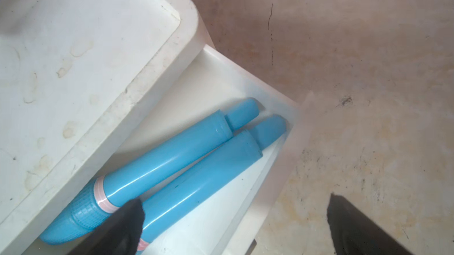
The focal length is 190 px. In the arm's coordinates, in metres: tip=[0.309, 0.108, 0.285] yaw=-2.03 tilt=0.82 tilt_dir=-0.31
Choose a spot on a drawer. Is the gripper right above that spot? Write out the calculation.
Drawer: pixel (269, 174)
Going straight down, the gripper lands at: (245, 202)
Error right in the picture ≈ 0.019 m
Error up in the picture ≈ 0.020 m
Picture right, in the arm's axes = (cos(yaw), sin(yaw)) = (cos(-2.03), sin(-2.03)) = (-0.443, -0.896)
Picture up, in the arm's axes = (-sin(yaw), cos(yaw)) = (0.896, -0.443)
Move = error right × picture right + error up × picture up = 0.019 × (-0.443, -0.896) + 0.020 × (0.896, -0.443) = (0.010, -0.026) m
Goal = tip + move = (0.309, 0.108) + (0.010, -0.026) = (0.319, 0.082) m
Length of the move = √(0.010² + (-0.026)²) = 0.028 m
Lined up (within 0.02 m)? 0.028 ≥ 0.02, so no
